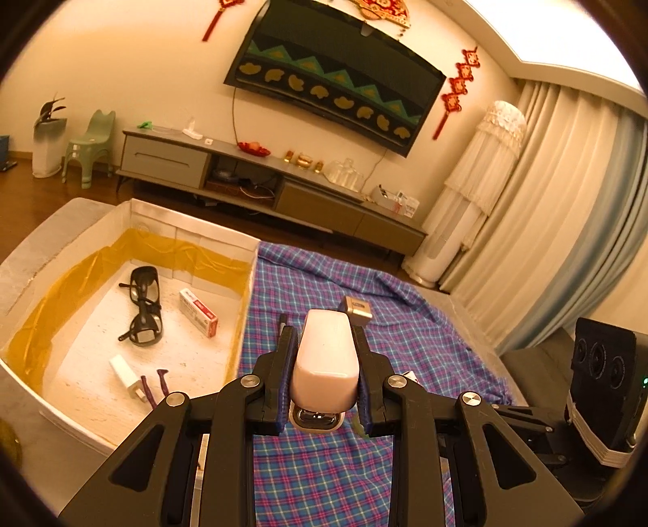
Q1. Estimate the camera's range to the white stapler at pixel 326,365.
Options: 4 cm | 6 cm | 8 cm | 12 cm
A1. 8 cm

Q2. Could you estimate how far the red-and-white small box at pixel 198,312 is from the camera?
Options: 30 cm | 4 cm | 8 cm | 15 cm
A2. 30 cm

Q3. What depth would a depth sensor at the camera report for the white container at pixel 194,233?
Options: 61 cm | 33 cm | 10 cm | 18 cm
A3. 33 cm

